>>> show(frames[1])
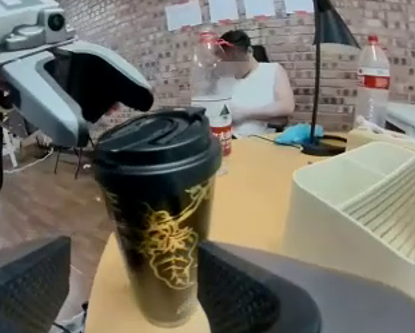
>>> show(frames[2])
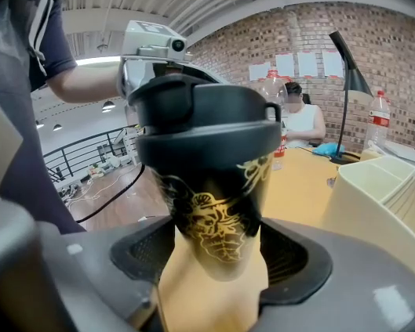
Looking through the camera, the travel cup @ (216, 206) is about 0.2 feet away.
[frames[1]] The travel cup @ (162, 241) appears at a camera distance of 0.4 feet.
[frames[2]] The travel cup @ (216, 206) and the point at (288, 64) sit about 5.5 feet from each other.
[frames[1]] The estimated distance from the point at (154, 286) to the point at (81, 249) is 4.2 feet.
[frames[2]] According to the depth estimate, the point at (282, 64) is 3.1 feet from the camera.
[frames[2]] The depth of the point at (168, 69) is 0.4 feet.
